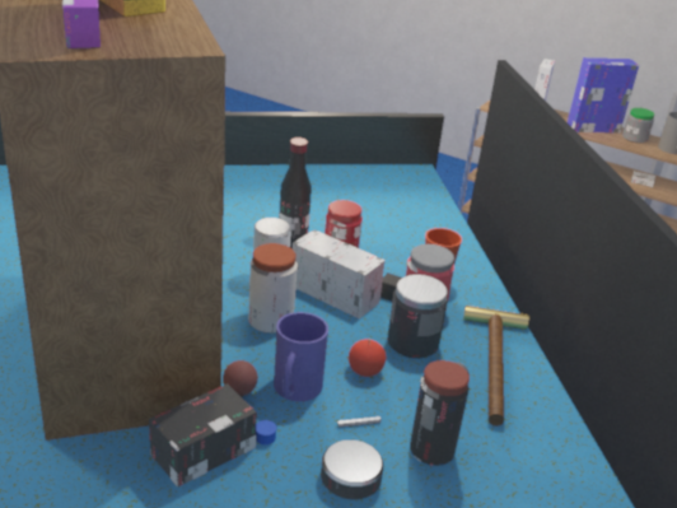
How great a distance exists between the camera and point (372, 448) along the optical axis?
3.839ft

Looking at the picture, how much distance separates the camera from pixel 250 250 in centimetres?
165.5

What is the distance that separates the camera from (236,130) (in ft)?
6.32

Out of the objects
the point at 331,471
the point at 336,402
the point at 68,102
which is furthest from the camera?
the point at 336,402

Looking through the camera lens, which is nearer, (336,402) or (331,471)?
(331,471)

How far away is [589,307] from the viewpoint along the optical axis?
154.5cm

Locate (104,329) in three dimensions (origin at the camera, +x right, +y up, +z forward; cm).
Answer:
(-31.0, -10.0, 110.5)

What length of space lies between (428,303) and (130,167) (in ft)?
1.82

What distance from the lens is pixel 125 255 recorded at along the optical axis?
1.06 m

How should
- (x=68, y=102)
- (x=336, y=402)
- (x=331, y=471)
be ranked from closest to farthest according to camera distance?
(x=68, y=102) < (x=331, y=471) < (x=336, y=402)

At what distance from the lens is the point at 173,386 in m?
1.19

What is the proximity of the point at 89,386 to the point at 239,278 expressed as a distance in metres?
0.47

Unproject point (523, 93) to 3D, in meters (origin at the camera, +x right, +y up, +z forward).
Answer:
(0.395, 0.342, 1.822)

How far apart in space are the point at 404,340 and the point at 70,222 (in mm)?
602

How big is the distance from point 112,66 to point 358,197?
100.1cm

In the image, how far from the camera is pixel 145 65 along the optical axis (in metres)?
0.94

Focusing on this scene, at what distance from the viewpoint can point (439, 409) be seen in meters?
1.14

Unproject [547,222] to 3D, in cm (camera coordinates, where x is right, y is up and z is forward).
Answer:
(42.0, 6.4, 171.3)

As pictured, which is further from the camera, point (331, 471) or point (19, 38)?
point (331, 471)

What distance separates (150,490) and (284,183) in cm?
66.6

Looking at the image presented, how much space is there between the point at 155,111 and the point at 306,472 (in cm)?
53.6

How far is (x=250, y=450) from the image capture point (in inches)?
46.93
